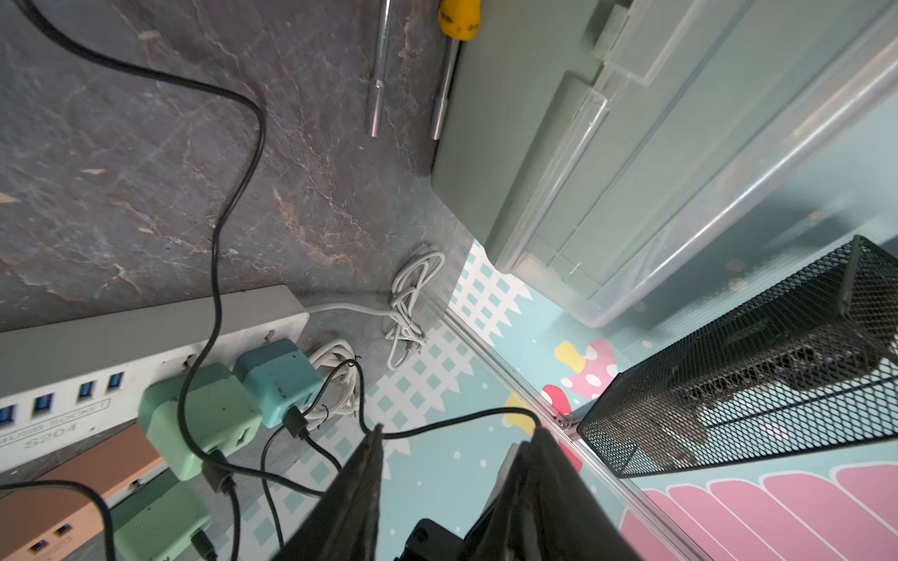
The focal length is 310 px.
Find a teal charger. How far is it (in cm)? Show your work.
Location: (278, 377)
Edges: (261, 347), (294, 405)
Span in pixels = sqrt((294 - 261)**2 + (405 - 347)**2) = 67 px
Actual span ~ 4.7 cm
Depth = focal length * actual span / span in pixels = 310 * 4.7 / 67 = 21.7 cm
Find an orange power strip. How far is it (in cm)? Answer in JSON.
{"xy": [123, 468], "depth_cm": 20.6}
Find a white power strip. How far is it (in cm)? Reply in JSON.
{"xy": [123, 351], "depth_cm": 15.0}
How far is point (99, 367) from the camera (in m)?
0.141
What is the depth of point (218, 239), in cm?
17.8
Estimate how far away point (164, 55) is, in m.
0.116
